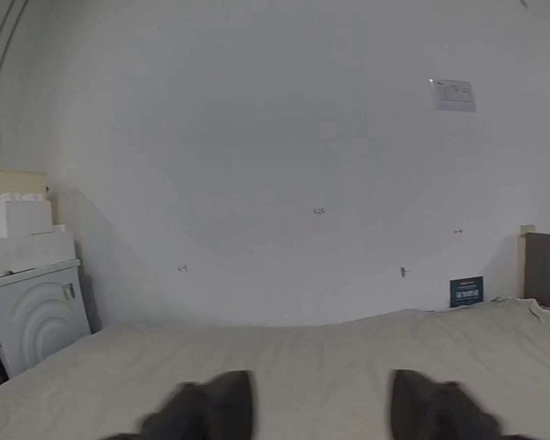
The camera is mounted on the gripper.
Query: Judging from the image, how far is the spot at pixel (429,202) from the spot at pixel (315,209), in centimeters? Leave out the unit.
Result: 49.8
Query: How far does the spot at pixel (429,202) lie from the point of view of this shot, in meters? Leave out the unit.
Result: 1.082
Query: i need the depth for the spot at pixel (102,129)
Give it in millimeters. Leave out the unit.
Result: 1363
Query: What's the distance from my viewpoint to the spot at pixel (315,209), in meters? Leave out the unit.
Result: 1.165
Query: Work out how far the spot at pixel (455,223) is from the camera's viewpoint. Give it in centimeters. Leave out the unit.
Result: 105.8
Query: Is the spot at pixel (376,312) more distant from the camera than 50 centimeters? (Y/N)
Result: Y
